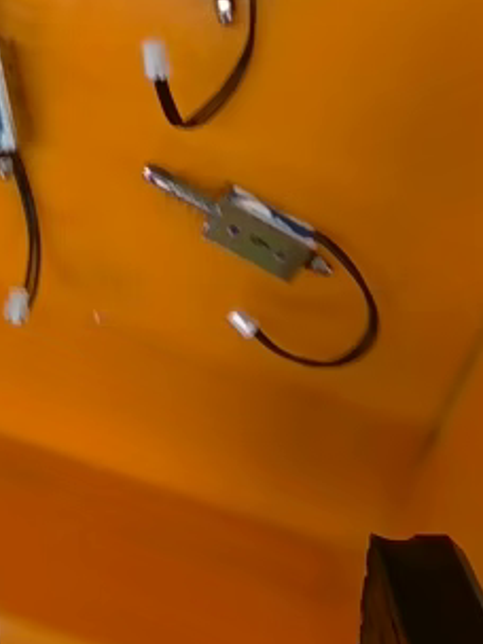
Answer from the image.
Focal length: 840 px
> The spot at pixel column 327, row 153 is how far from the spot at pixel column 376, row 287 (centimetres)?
4.5 cm or so.
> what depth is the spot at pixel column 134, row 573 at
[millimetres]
Somewhere near 265 mm.
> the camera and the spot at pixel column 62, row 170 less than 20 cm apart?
No
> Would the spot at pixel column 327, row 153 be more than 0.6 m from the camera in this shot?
No
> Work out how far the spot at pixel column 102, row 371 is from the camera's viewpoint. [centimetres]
Roughly 27.6 cm.
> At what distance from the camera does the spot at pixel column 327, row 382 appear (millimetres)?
Looks like 276 mm.
